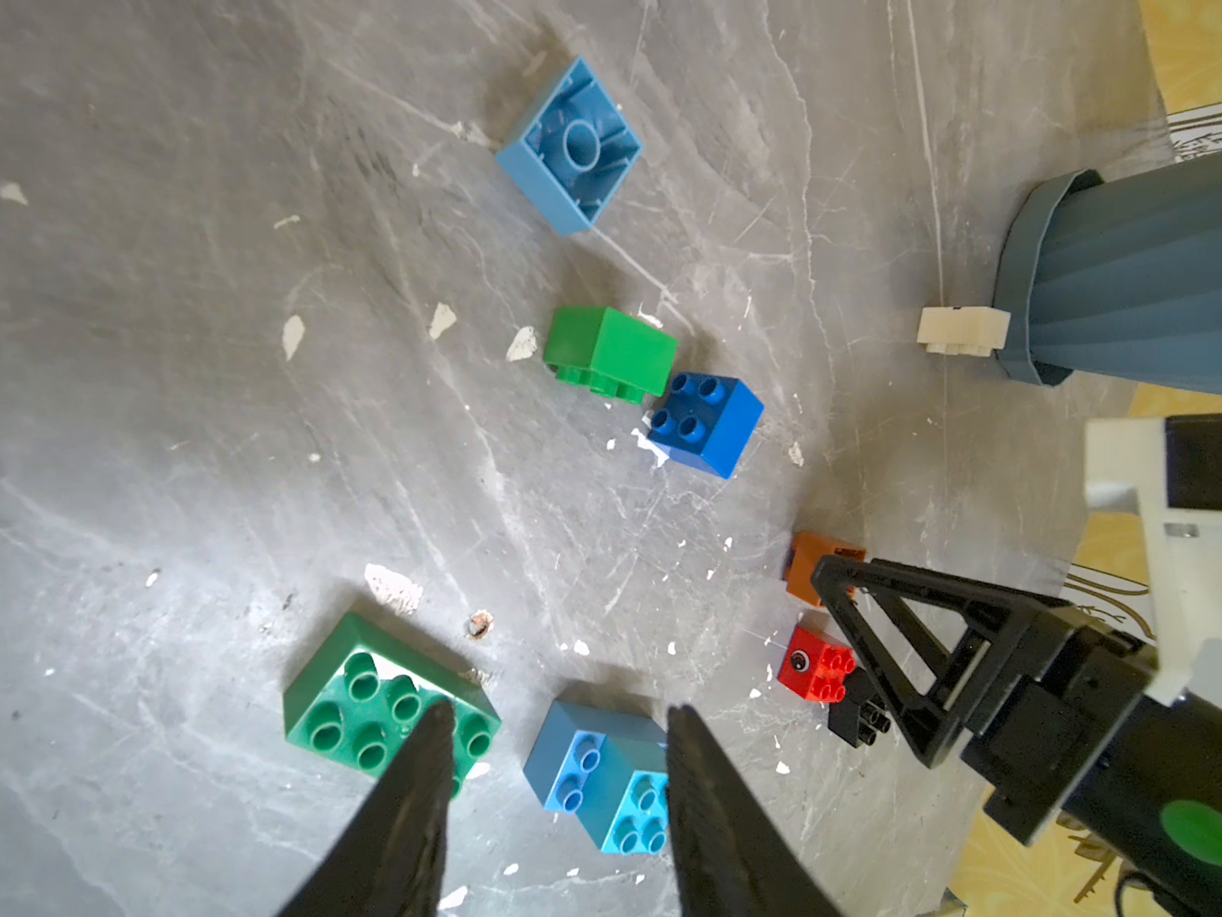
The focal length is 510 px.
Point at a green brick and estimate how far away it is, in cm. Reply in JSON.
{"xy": [606, 351], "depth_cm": 16.0}
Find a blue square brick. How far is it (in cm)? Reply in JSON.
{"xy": [571, 150], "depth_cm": 16.0}
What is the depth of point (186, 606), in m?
0.143
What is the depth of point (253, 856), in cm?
16.5
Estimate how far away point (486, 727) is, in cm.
17.4
